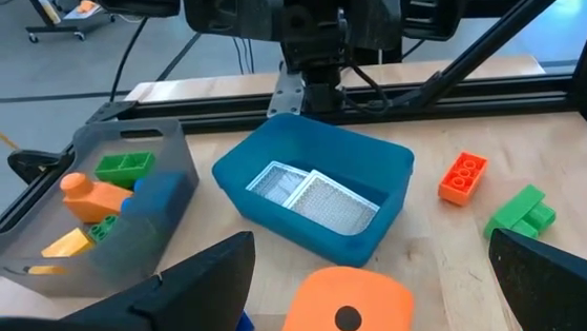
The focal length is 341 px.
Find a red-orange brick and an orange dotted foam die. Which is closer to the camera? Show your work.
Red-orange brick: at (462, 176), depth ≈ 37.5 cm
Orange dotted foam die: at (346, 315), depth ≈ 21.8 cm
Comparison: 21.8 < 37.5
Closer to the camera: orange dotted foam die
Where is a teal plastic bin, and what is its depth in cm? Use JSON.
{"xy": [305, 234], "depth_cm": 32.1}
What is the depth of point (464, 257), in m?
0.33
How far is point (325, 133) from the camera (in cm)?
39.7
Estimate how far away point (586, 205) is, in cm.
35.6
